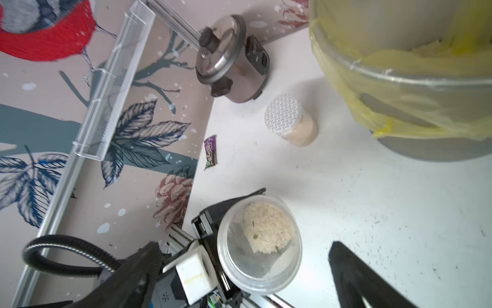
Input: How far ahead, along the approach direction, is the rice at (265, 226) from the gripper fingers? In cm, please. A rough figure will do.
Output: roughly 8 cm
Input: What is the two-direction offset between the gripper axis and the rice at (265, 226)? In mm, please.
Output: right: 24 mm, down: 75 mm
